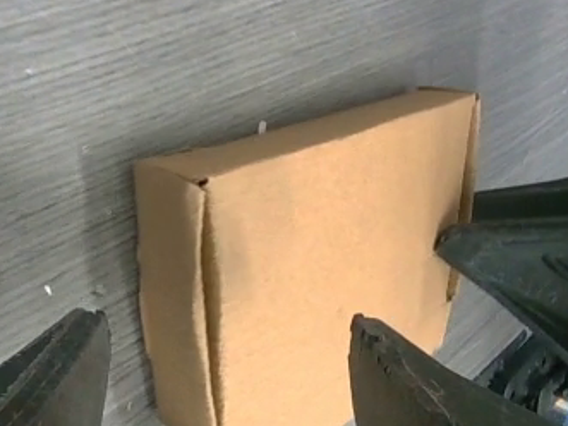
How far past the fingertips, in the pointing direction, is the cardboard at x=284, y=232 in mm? I'd say 37 millimeters.
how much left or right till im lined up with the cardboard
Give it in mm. Looks like 15 millimeters to the right.
